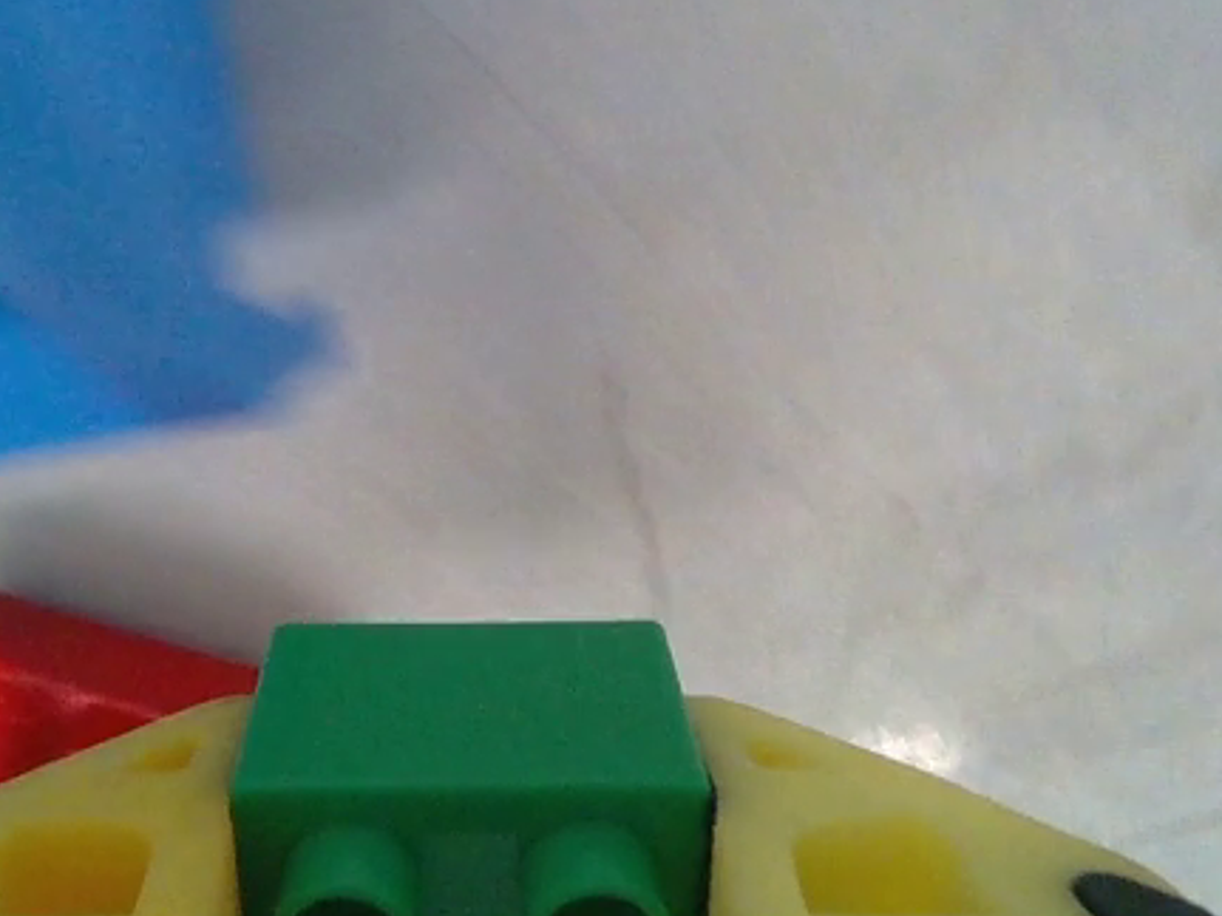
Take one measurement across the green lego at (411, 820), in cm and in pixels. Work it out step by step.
True size ≈ 3.0 cm
Edge pixels: (233, 820), (710, 820)
Size in pixels = 710 − 233 = 477 px
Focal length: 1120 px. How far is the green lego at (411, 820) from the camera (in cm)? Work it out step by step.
Depth = focal length × true size ÷ size in pixels = 1120 × 3.0 ÷ 477 = 7.0 cm
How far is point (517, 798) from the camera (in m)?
0.068
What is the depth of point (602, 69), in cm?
15.5
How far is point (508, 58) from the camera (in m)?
0.156
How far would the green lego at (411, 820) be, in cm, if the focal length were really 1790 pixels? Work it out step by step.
Depth = focal length × true size ÷ size in pixels = 1790 × 3.0 ÷ 477 = 11.3 cm
